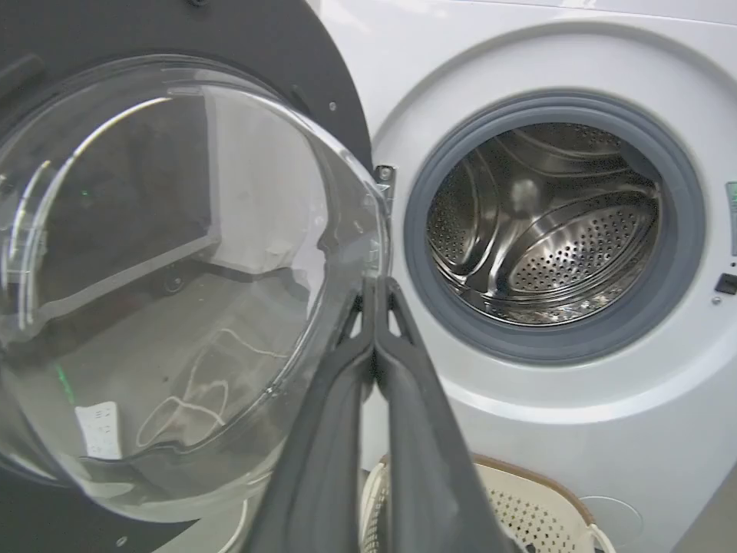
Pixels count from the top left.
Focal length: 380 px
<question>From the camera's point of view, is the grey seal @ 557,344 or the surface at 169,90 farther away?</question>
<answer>The grey seal @ 557,344</answer>
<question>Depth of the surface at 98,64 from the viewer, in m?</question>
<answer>0.195 m</answer>
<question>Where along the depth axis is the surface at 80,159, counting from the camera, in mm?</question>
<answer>192 mm</answer>
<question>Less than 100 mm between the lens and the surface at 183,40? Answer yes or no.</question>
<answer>No</answer>
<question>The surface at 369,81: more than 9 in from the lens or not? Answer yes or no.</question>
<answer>Yes</answer>
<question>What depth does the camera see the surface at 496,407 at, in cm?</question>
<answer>52.5 cm</answer>
